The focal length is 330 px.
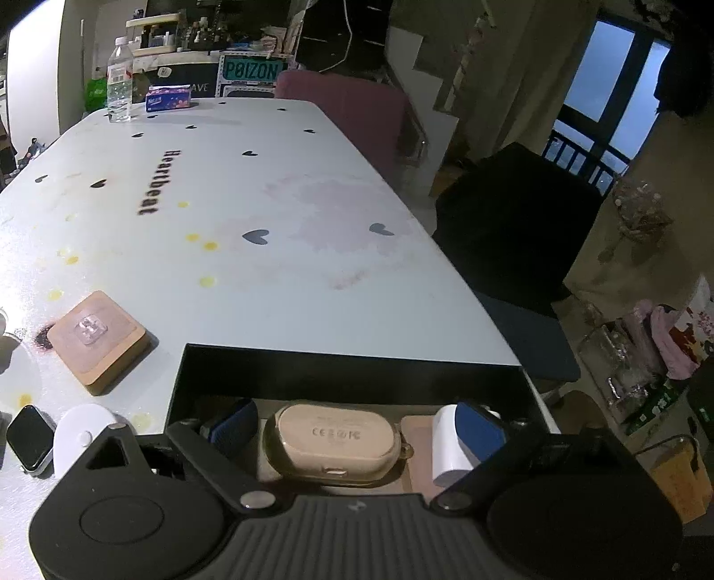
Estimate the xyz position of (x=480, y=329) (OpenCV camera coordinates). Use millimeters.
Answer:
(122, 3, 316)

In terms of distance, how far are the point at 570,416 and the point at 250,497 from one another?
1.533m

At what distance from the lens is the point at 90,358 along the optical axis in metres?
0.174

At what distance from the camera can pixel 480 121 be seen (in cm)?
227.2

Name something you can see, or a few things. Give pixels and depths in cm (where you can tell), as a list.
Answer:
- smartwatch (26, 437)
- beige earbud case (333, 442): 16.1 cm
- water bottle (118, 80)
- black box (347, 370): 17.5 cm
- wooden coaster (97, 341): 18.3 cm

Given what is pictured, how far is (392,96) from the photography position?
1.485 m

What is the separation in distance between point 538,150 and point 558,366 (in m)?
2.085

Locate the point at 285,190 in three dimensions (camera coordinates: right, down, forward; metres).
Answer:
(-0.094, -0.178, 0.408)

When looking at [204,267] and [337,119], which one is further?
[337,119]

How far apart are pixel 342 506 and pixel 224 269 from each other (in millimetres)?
268

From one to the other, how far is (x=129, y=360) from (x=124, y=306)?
61 millimetres

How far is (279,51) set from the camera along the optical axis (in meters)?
1.301

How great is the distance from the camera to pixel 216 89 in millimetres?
1360

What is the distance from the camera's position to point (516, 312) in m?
0.919

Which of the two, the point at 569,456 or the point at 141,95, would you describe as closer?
the point at 569,456

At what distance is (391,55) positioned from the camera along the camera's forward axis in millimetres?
1423

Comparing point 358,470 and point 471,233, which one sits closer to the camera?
point 358,470

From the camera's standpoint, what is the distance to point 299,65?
135.1 cm
